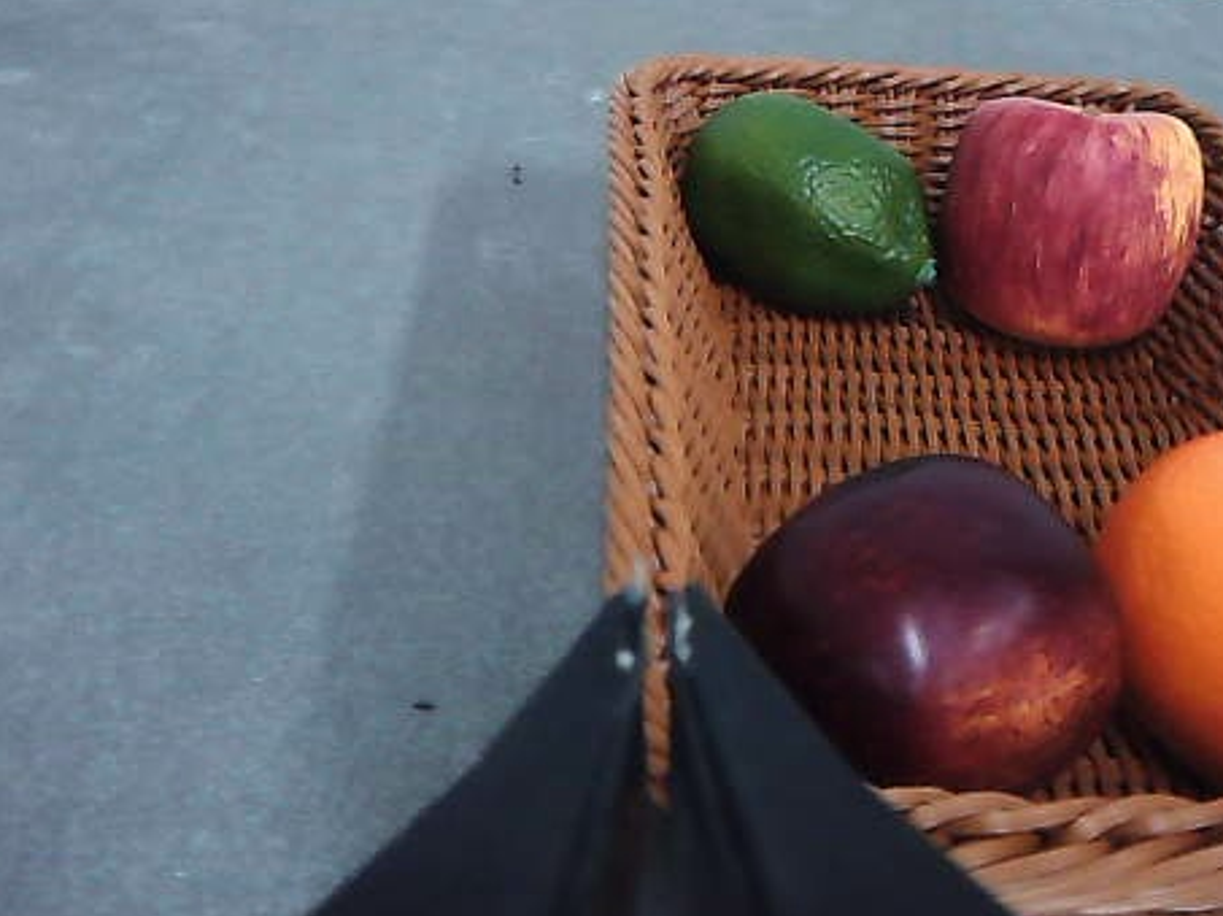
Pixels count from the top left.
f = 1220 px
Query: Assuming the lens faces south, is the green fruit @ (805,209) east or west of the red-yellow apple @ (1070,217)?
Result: east
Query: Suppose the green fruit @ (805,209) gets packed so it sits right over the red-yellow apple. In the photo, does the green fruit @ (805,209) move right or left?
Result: right
